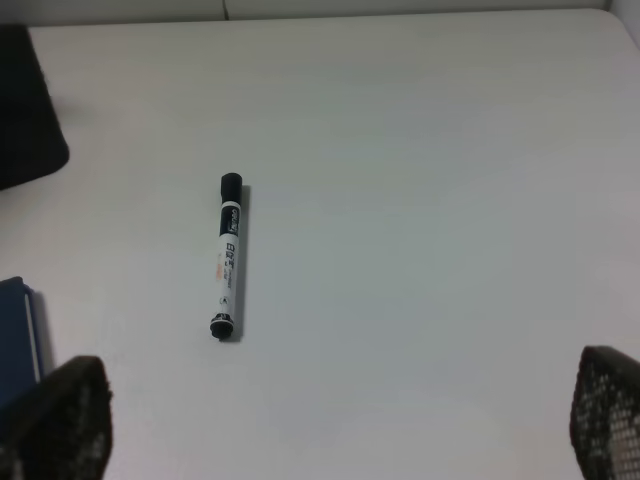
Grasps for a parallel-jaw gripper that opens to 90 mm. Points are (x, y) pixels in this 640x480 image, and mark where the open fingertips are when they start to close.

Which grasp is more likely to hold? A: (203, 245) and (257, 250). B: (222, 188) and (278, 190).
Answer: A

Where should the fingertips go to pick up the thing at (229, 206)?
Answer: [[205, 255], [253, 253]]

